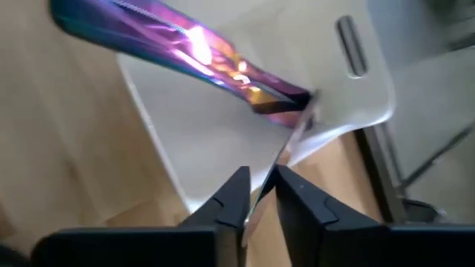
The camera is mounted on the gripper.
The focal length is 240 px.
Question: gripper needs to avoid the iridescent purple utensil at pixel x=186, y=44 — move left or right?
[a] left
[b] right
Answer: [b] right

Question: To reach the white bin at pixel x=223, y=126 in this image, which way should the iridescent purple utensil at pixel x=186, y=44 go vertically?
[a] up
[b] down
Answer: [b] down

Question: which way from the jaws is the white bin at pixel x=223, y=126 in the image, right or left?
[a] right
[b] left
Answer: [b] left

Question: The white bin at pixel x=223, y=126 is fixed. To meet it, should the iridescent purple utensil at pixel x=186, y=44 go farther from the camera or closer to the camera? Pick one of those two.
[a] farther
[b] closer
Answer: [a] farther

